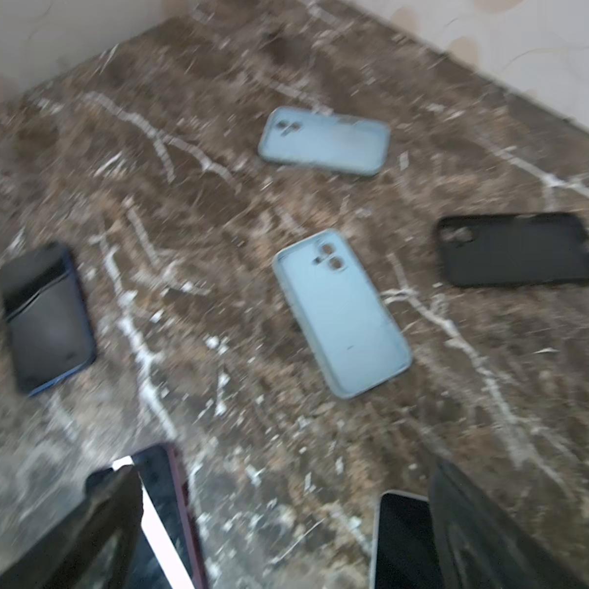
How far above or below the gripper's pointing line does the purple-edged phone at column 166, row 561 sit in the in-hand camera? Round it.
18 centimeters down

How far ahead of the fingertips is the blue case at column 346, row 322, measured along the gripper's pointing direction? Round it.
20 centimeters

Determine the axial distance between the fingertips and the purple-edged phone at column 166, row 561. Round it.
7 centimeters

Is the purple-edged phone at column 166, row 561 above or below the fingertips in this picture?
below

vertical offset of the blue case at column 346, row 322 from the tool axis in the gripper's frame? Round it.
7 centimeters down

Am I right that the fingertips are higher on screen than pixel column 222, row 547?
yes

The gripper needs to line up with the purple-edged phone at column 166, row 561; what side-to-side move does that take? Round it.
8 centimeters to the left

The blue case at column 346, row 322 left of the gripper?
no

